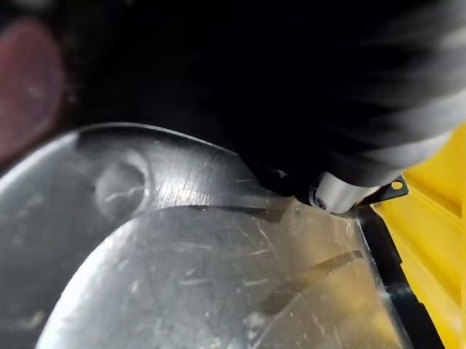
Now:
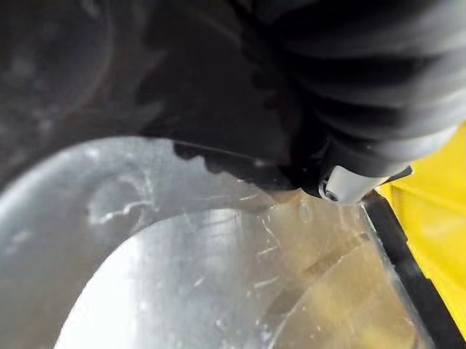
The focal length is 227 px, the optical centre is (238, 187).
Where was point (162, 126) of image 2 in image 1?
moved
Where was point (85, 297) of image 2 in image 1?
moved
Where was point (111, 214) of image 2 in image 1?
moved
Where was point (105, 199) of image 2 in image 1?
moved
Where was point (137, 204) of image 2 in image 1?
moved
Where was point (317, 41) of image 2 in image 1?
on the gripper
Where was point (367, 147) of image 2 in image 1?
on the gripper
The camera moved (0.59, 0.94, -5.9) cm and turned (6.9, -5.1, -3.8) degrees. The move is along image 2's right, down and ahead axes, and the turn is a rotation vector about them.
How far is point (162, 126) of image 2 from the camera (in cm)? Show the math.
Match in image 1: it moved, so can't triangulate
Estimated depth ≈ 8.7 cm
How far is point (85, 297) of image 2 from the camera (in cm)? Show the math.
Match in image 1: it moved, so can't triangulate
Estimated depth ≈ 7.5 cm
